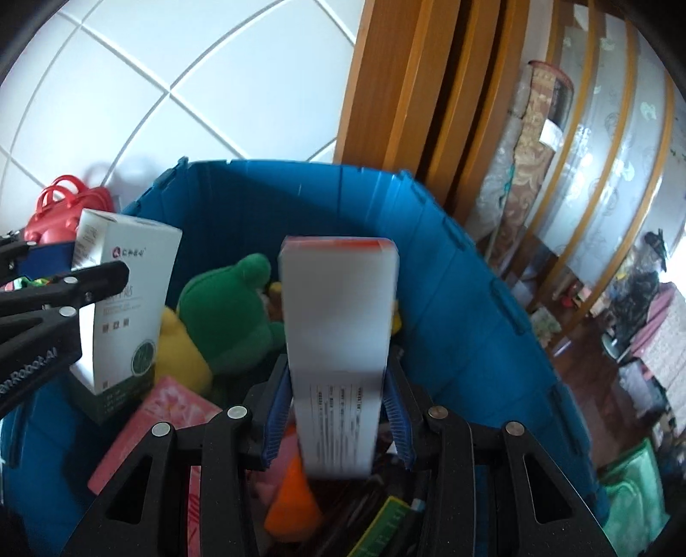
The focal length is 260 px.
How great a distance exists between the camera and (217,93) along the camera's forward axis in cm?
44.2

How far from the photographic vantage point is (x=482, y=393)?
212 millimetres

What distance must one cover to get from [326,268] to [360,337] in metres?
0.03

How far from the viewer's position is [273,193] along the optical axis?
0.43m

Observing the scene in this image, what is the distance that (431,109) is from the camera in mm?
499

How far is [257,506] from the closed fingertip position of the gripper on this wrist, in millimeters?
147

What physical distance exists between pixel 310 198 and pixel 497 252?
835mm

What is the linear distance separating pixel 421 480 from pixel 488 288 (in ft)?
0.60

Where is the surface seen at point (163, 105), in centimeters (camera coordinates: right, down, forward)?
(-41.3, -44.5, 40.3)

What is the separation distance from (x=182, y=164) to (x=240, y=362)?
323 mm

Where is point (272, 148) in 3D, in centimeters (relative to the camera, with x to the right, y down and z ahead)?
(-17.3, -37.8, 60.0)

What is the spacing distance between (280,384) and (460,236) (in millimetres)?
263

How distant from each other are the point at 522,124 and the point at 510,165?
0.577 feet

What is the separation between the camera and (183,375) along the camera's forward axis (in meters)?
0.20

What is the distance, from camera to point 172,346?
0.20 metres

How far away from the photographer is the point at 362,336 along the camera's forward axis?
99mm

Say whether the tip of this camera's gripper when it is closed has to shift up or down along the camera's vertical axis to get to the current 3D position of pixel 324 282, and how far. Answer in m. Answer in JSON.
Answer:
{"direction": "up", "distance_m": 0.040}

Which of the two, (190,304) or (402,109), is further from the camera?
(402,109)

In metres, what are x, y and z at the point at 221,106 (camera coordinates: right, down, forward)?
(-0.280, -0.447, 0.471)

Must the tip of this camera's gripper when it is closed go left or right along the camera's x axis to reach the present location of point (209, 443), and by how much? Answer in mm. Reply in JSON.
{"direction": "left", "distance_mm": 37}

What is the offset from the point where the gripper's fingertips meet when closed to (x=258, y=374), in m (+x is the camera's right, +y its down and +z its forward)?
(-0.094, 0.058, 0.158)

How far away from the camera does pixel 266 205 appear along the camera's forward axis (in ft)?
1.45

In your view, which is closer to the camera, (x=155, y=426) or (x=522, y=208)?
(x=155, y=426)

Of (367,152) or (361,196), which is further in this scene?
(367,152)

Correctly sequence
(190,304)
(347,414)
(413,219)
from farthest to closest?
(413,219)
(190,304)
(347,414)

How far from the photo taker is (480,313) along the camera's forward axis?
9.12 inches

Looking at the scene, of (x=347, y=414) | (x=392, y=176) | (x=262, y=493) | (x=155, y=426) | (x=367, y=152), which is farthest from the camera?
(x=367, y=152)
